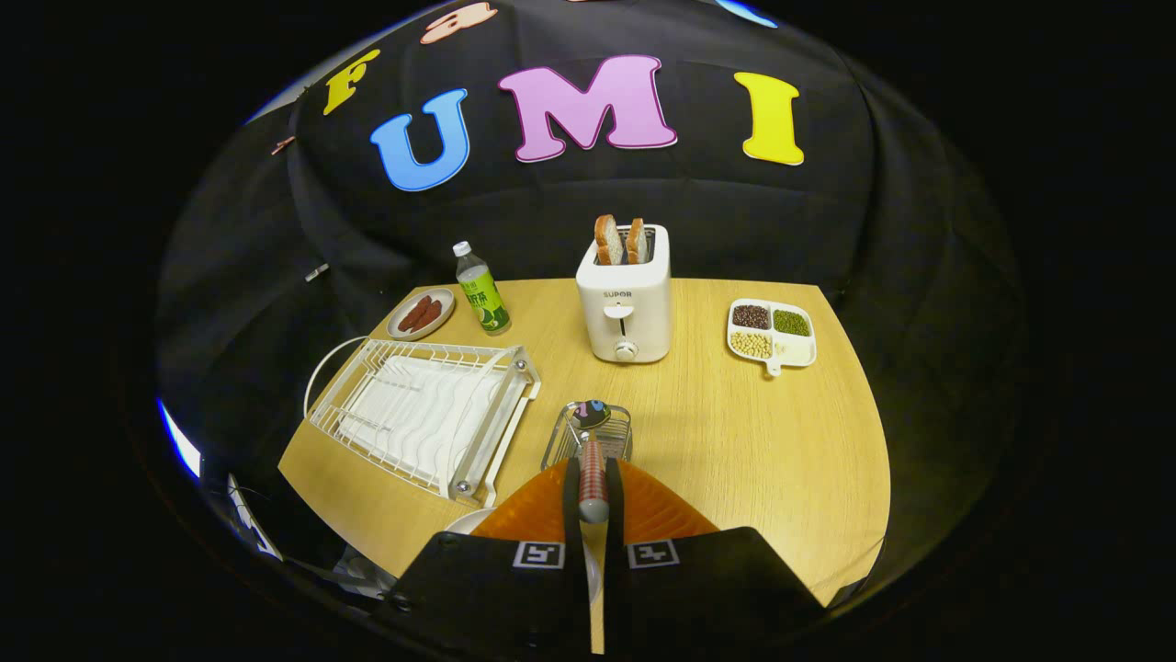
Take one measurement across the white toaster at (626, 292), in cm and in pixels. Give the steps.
Real size ≈ 11.1 cm
Edge pixels: (580, 294), (670, 292)
Apparent size = √((670 − 580)² + (294 − 292)²) = 90 px
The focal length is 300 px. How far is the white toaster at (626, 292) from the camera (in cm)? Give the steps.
Depth = focal length × real size / apparent size = 300 × 11.1 / 90 = 37.0 cm
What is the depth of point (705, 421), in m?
0.347
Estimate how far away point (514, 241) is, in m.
0.689
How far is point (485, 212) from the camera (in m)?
0.632
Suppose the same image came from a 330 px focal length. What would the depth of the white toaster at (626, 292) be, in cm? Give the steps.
Depth = focal length × real size / apparent size = 330 × 11.1 / 90 = 40.7 cm
